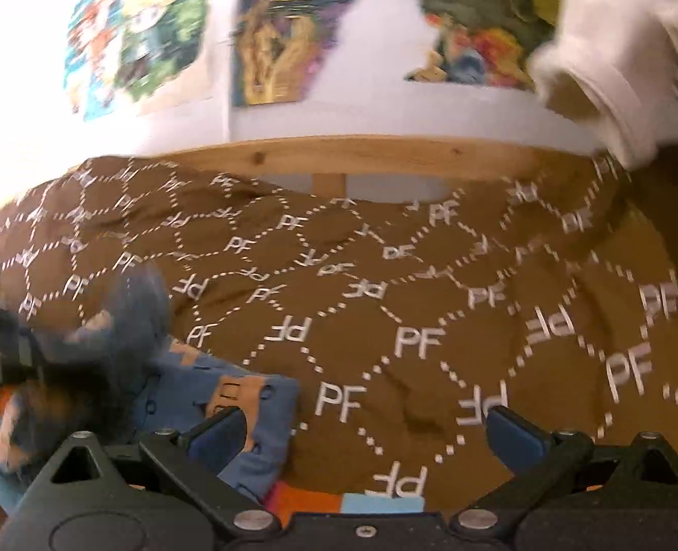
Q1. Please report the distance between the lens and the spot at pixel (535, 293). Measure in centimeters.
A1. Looks like 25.0 cm.

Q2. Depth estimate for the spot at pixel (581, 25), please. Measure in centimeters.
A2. Roughly 19.1 cm from the viewpoint.

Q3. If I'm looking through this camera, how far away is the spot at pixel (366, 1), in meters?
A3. Depth: 0.482 m.

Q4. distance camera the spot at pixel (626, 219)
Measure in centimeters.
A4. Roughly 25.9 cm from the viewpoint.

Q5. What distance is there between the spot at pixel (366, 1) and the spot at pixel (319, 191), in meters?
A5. I get 0.320 m.

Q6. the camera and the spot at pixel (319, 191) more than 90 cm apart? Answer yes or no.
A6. no

